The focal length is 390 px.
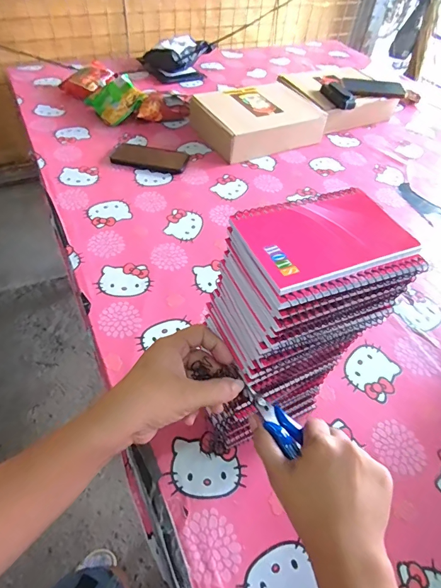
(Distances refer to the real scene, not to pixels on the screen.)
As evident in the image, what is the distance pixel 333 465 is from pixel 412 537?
22.9 centimetres

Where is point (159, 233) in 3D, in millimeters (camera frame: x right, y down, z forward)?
(-114, -112, 720)

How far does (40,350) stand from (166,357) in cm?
134.9

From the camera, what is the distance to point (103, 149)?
34.97 inches

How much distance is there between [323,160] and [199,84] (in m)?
0.517

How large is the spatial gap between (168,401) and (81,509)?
1.110 m

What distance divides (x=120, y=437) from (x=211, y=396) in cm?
7.7

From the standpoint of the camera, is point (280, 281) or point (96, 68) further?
point (96, 68)

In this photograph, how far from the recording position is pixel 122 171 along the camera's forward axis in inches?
32.66

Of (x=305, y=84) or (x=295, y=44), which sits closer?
(x=305, y=84)

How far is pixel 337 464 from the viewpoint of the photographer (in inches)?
11.25

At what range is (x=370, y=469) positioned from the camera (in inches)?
11.54

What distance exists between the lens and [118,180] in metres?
0.814

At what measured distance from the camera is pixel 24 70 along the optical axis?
3.676 feet

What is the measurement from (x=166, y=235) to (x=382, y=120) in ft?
2.488

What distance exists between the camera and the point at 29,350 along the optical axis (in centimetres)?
148.2

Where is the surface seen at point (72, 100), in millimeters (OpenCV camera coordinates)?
(-387, -507, 1020)

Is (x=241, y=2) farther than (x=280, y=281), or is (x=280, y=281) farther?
(x=241, y=2)

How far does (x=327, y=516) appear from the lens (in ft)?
0.901

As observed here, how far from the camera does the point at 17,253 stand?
5.179 feet

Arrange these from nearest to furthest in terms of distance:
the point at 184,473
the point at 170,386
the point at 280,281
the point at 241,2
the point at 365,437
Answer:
the point at 280,281 → the point at 170,386 → the point at 184,473 → the point at 365,437 → the point at 241,2

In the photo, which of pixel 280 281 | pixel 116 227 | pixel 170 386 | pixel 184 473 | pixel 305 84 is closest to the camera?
pixel 280 281

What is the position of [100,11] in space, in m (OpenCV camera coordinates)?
(-0.356, -0.840, 1.156)
